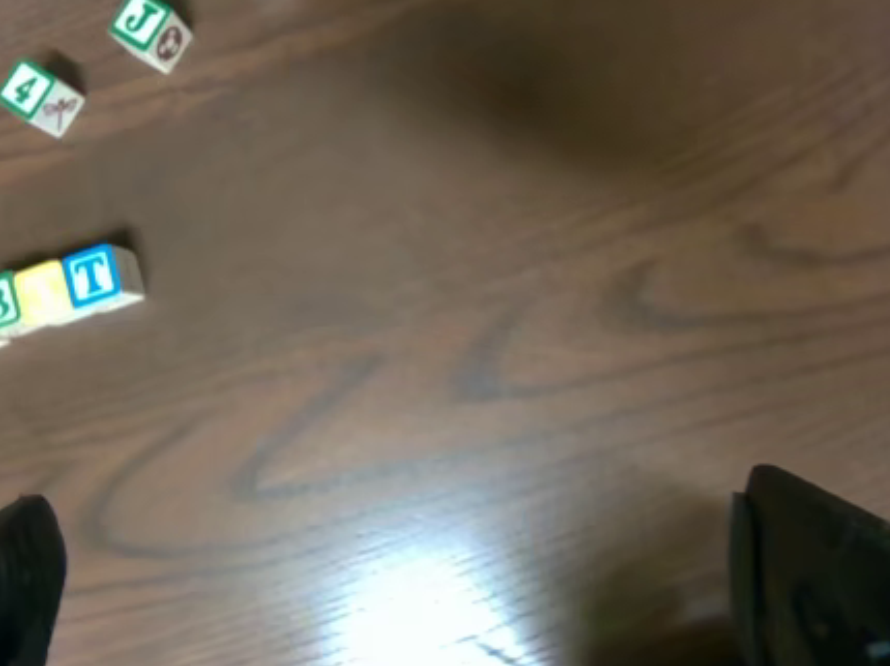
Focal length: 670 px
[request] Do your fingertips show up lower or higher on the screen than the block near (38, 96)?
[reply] Lower
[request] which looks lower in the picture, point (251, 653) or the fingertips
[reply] Point (251, 653)
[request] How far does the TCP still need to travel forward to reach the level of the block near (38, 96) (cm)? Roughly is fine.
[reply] 33
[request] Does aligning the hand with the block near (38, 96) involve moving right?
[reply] No
